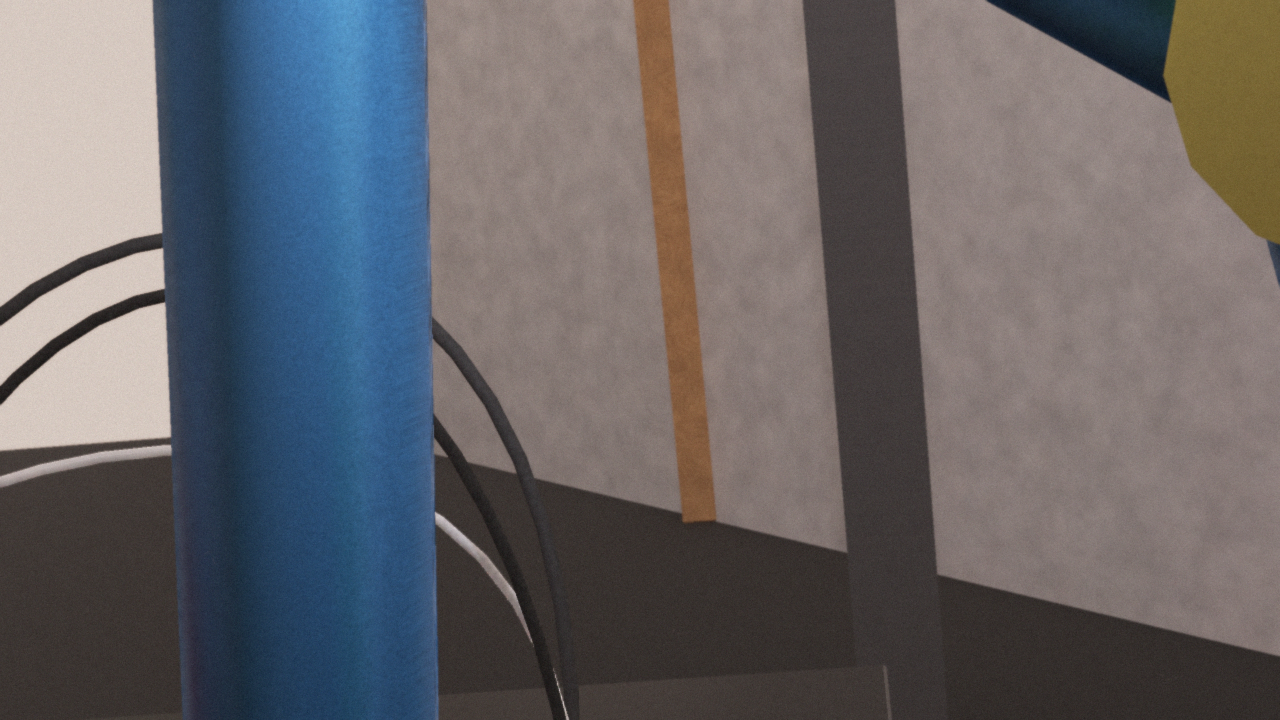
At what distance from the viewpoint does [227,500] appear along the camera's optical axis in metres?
0.698

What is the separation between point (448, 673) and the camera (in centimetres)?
358.1

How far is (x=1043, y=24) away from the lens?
62.9 cm

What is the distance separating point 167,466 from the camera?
204.36 inches

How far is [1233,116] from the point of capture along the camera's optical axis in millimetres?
579

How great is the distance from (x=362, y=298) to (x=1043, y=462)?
300.1 centimetres

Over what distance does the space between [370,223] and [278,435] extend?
0.226 ft

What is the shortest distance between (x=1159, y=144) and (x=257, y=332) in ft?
9.063

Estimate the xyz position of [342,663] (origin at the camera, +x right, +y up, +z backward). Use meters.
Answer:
(-0.091, -0.093, -0.708)

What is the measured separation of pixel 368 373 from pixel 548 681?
395 mm

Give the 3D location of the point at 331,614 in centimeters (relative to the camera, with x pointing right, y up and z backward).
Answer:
(-9.4, -7.7, -70.4)

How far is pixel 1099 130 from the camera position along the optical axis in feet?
11.079

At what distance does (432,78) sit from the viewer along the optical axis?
476.9cm

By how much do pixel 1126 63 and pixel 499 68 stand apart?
13.121 ft

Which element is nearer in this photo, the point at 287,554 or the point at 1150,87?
the point at 1150,87

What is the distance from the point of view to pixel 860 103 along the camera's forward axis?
2781 millimetres

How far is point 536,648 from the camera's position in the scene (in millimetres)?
1052

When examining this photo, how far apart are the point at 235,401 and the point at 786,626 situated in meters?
3.008

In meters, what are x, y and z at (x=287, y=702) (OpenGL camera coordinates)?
(-0.108, -0.105, -0.708)

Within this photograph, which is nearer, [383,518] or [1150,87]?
[1150,87]
